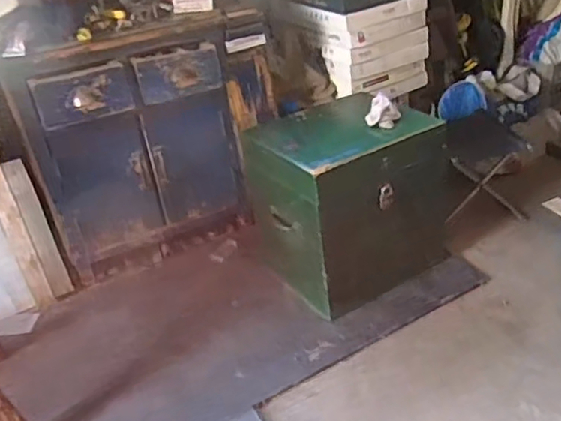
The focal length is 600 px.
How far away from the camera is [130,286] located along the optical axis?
4.817ft

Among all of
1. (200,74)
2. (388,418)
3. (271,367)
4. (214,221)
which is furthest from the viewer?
(214,221)

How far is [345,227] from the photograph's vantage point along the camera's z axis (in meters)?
1.207

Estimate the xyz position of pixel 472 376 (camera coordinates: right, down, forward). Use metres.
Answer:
(0.372, 0.322, 1.123)

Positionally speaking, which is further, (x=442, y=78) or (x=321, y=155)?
(x=442, y=78)

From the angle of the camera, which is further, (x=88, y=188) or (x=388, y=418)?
(x=88, y=188)

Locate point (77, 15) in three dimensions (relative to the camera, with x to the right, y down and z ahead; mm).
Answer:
(-393, -379, 1232)

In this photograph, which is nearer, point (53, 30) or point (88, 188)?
point (53, 30)

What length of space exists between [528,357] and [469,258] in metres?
0.317

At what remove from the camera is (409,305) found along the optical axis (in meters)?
1.292

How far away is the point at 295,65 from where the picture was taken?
1.581m

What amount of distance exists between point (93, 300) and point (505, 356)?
0.923 metres

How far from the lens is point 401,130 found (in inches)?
48.36

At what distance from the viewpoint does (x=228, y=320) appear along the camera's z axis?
1345 millimetres

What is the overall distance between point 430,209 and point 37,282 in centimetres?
88.6

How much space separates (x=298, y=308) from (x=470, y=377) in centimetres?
40.1

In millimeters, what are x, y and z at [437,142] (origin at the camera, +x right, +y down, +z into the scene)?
(339, -147, 1276)

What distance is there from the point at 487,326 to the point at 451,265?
203mm

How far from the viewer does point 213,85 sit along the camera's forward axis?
55.02 inches

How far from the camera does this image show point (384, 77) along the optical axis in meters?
1.567

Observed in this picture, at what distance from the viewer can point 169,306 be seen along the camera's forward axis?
1401mm

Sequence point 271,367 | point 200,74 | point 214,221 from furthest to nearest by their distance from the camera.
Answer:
1. point 214,221
2. point 200,74
3. point 271,367

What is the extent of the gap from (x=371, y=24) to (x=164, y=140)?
1.882ft
